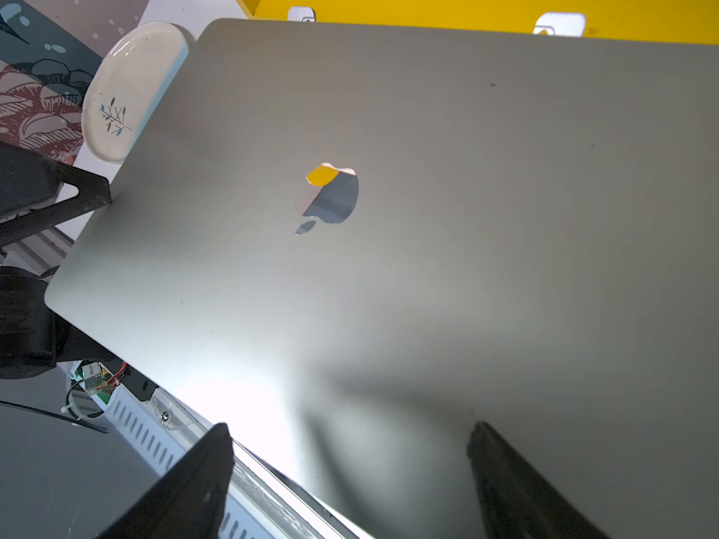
For alignment with the laptop lid at [454, 280], the direction of travel is right.
To aim directly at the laptop lid at [454, 280], the end effector must shift, in its own camera frame, up.
The fingertips would draw even with the laptop lid at [454, 280] after a forward move of 42 millimetres.
